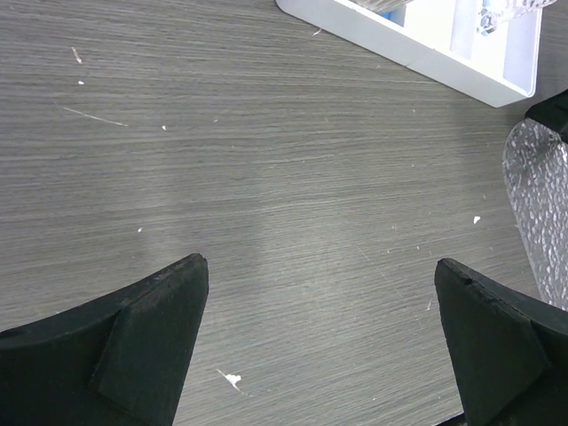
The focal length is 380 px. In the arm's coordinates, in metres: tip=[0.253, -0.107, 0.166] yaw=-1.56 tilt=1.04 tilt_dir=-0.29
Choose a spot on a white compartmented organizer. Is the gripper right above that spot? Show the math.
White compartmented organizer: pixel (414, 39)
Spot straight below the gripper: (230, 256)
Error right in the image: about 0.136 m
Error up in the image: about 0.180 m
Image right, in the arm's axes = (cos(yaw), sin(yaw)) = (cos(-1.56), sin(-1.56)) = (0.011, -1.000)
Image up, in the arm's axes = (-sin(yaw), cos(yaw)) = (1.000, 0.011)
Move = error right * image right + error up * image up = 0.136 * (0.011, -1.000) + 0.180 * (1.000, 0.011) = (0.181, -0.134) m
Goal = tip + move = (0.253, -0.107) + (0.181, -0.134) = (0.434, -0.241) m
Length of the move = sqrt(0.181^2 + (-0.134)^2) = 0.225 m
Lined up (within 0.02 m)? 0.225 >= 0.02, so no
